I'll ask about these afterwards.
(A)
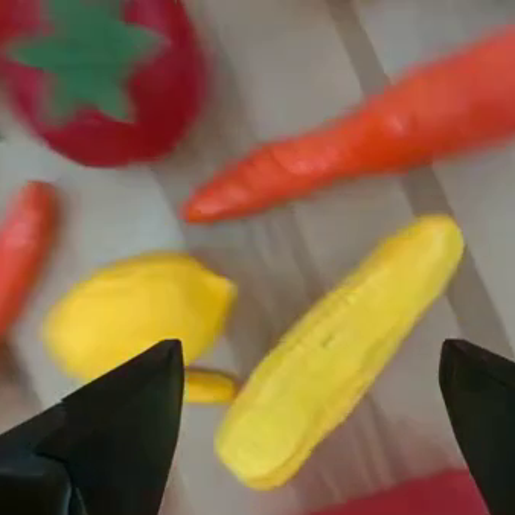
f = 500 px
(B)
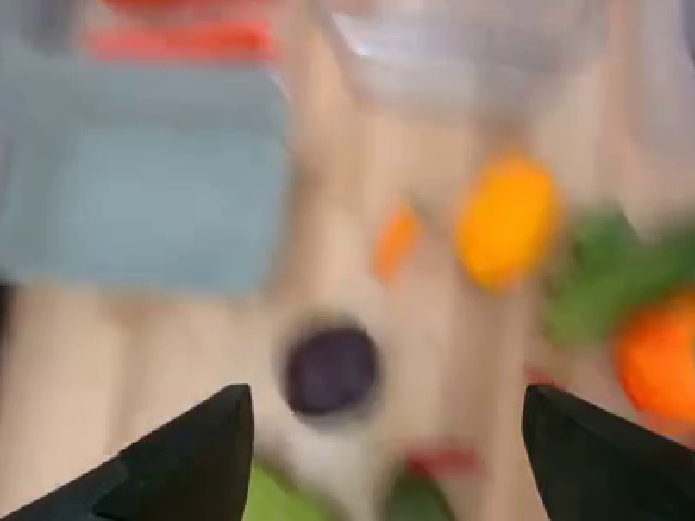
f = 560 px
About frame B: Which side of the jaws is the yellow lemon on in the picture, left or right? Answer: Right.
